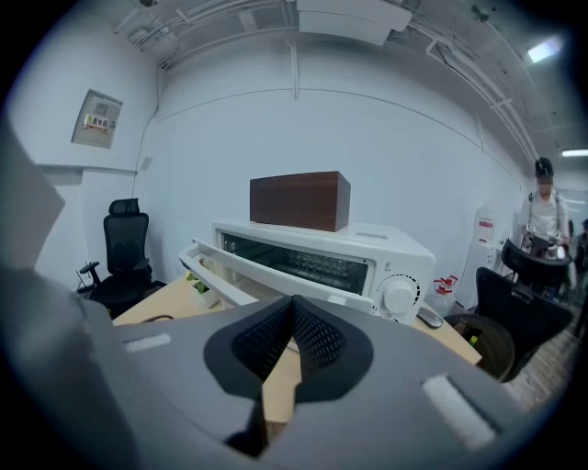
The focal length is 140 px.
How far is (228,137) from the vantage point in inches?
38.90

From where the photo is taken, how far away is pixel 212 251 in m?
0.222

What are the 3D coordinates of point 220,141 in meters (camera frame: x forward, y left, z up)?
(1.005, 0.647, 0.775)

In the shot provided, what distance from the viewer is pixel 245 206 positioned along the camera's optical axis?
1.091 m

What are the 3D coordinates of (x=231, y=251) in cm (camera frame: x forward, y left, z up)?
(34.2, 16.5, -5.3)

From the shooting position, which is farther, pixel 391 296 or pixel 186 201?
pixel 186 201

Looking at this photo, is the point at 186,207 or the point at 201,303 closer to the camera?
the point at 201,303

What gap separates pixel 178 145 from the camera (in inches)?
41.91

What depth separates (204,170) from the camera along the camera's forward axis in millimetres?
1077

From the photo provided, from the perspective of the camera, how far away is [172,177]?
1.130 metres

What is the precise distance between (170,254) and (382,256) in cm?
194.2

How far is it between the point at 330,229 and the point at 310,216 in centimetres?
4.0

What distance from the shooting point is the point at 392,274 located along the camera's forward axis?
5.51 inches

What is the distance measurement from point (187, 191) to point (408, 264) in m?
1.596

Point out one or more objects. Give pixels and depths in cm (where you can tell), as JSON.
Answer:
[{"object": "desk", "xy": [155, 307]}, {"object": "toaster oven", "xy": [367, 253], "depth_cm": 15.3}, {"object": "brown box", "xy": [299, 200], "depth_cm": 23.9}]

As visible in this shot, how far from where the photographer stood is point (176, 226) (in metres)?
1.215

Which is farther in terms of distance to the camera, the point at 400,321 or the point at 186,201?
the point at 186,201

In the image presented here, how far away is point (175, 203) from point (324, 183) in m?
1.612
